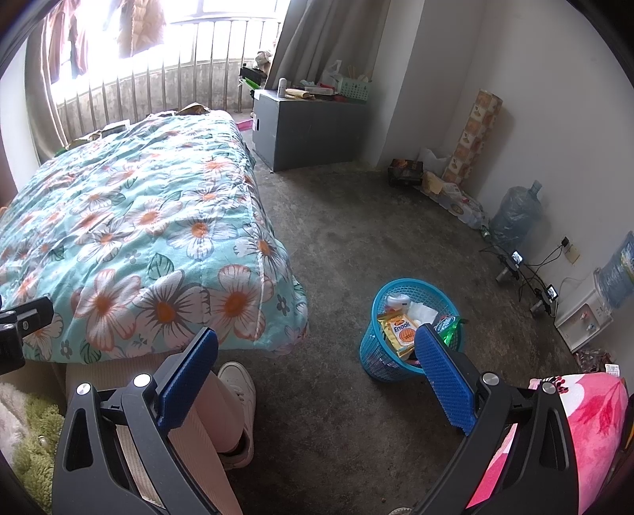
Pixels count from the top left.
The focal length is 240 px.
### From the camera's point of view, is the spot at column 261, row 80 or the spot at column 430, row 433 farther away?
The spot at column 261, row 80

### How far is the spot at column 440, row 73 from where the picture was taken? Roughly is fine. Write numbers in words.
One hundred five centimetres

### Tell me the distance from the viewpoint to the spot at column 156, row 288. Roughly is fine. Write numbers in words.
Sixteen centimetres

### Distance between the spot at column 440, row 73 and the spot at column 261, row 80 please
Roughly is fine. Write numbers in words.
One hundred twenty-seven centimetres

